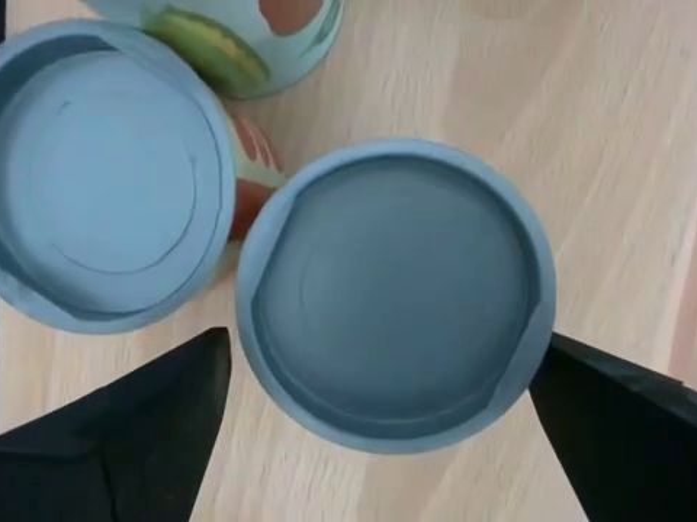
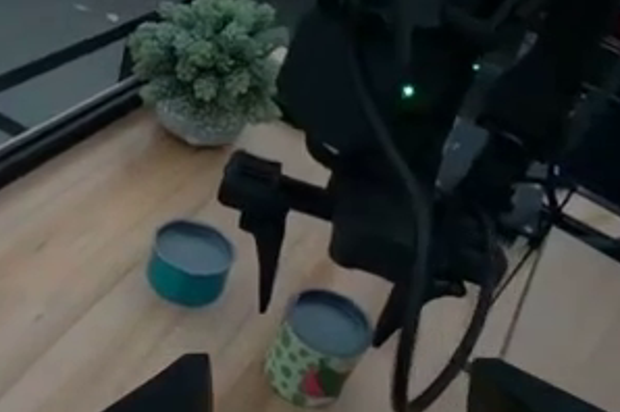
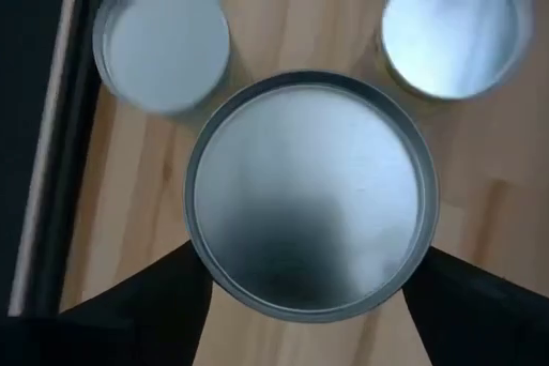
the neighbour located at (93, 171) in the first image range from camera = 0.104 m.
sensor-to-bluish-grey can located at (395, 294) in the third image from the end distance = 0.097 m.
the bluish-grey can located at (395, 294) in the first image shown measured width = 0.063 m.
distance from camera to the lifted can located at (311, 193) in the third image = 0.093 m.
